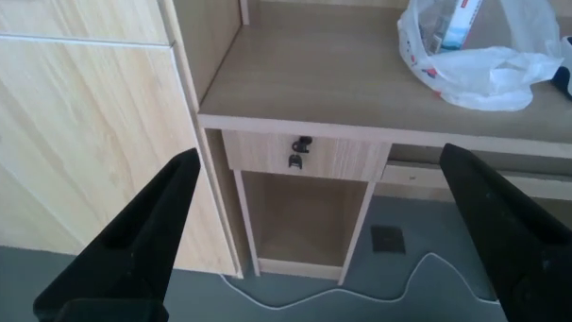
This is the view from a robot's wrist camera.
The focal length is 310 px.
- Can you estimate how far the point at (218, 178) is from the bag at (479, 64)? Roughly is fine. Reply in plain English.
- It's about 19 in.
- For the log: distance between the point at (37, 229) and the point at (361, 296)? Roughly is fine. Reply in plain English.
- Close to 36 in.
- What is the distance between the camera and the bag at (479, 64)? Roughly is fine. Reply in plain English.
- It's 17 in away.
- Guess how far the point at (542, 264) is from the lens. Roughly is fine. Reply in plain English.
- 3 in.
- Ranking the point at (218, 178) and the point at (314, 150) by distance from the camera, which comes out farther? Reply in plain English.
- Farther: the point at (218, 178)
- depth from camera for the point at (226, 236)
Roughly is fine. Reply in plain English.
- I'd estimate 29 in.
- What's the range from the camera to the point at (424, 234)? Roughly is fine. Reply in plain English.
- Somewhere near 42 in.
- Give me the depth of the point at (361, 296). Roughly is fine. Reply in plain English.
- About 37 in from the camera.
